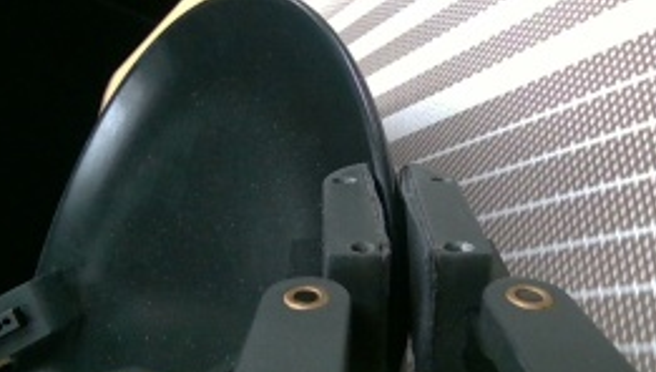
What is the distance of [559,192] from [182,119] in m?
0.148

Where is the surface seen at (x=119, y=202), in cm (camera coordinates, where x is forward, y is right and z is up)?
(23.6, -8.9, -0.7)

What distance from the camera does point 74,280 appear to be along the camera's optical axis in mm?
235

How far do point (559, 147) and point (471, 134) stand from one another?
0.031m

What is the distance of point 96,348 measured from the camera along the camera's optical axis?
0.220 m

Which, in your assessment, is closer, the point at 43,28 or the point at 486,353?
the point at 486,353

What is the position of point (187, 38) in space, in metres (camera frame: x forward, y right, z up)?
(0.214, -0.055, 0.058)

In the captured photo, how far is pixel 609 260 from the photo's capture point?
12.9 cm

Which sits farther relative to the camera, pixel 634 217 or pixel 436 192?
pixel 634 217

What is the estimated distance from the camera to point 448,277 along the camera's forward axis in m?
0.074

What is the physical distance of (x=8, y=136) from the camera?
1.097 m

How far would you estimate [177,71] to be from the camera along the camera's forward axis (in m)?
0.222

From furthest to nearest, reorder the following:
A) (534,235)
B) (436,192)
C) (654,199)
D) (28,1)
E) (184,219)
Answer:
(28,1) > (184,219) > (534,235) > (654,199) > (436,192)

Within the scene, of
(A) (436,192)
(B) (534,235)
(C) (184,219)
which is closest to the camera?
(A) (436,192)

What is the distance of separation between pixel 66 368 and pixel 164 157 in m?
0.094

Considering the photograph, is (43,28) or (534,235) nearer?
(534,235)

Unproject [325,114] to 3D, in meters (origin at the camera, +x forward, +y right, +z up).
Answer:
(0.157, -0.001, 0.021)

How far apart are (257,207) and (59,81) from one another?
1.147 m

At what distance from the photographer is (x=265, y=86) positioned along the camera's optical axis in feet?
0.611

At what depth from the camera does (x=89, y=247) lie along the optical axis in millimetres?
237

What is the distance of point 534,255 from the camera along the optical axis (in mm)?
144

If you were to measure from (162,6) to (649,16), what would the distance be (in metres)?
1.396

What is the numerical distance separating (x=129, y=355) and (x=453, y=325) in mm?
165
